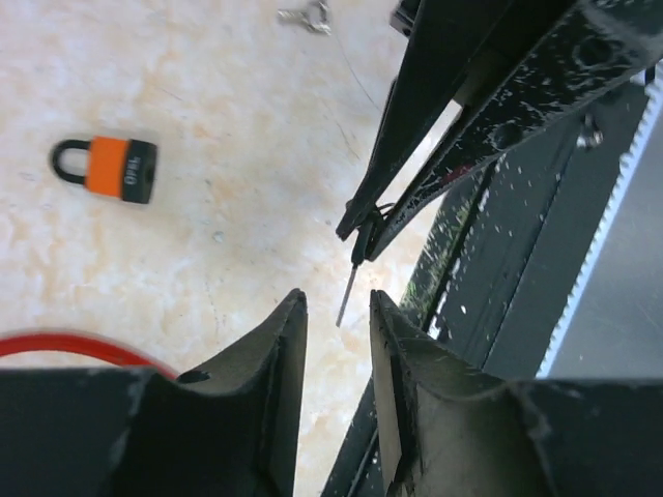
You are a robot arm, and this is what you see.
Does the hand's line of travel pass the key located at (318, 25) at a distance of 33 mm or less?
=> Yes.
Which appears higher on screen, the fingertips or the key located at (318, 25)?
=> The key located at (318, 25) is higher in the photo.
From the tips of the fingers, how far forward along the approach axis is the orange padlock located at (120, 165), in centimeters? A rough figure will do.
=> 15 cm forward.
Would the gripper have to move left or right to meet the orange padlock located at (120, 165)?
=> From what I can see, left.
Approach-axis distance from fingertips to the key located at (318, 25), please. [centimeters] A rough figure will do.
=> The key located at (318, 25) is 26 cm ahead.
